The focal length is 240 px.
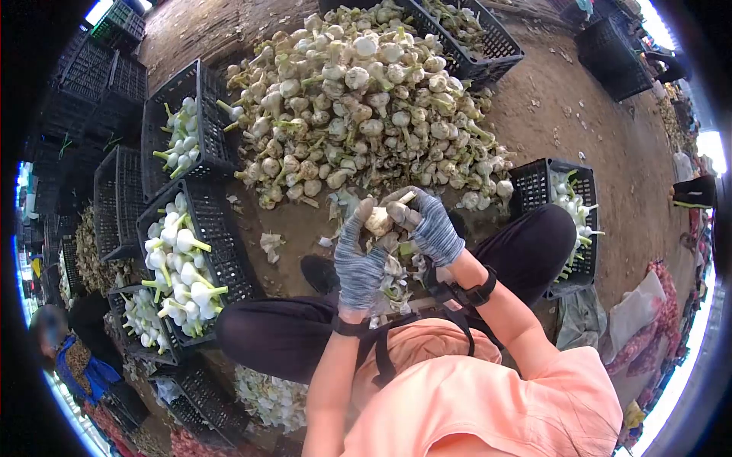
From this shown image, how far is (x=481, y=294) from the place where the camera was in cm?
31.3

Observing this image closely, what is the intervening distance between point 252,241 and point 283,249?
12.1cm

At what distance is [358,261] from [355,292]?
0.146 feet

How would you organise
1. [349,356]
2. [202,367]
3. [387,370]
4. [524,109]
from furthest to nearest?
[524,109]
[202,367]
[387,370]
[349,356]

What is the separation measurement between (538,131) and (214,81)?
1.40 meters

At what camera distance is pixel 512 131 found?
0.81m

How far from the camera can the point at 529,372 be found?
0.23 meters

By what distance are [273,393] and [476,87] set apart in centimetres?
148.0

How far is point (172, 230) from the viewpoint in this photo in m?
0.47

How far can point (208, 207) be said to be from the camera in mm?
597

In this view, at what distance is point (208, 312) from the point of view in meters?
0.51

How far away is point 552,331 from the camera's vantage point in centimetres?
83.1

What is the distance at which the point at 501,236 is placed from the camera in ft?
1.53

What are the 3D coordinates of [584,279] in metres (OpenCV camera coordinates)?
(0.873, 0.197, 0.663)

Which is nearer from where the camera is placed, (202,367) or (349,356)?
(349,356)

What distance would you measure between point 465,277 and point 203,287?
595 millimetres

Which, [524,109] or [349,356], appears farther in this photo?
[524,109]

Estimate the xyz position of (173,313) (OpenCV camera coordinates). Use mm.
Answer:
(-610, 246, 485)

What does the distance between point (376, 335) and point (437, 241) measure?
0.859 ft

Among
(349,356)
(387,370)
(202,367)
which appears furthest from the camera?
(202,367)

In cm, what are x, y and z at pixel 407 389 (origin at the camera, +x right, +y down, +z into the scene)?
(4.3, 19.8, 24.7)

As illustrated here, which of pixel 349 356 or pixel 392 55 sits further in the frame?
pixel 392 55

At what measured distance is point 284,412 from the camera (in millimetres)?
656
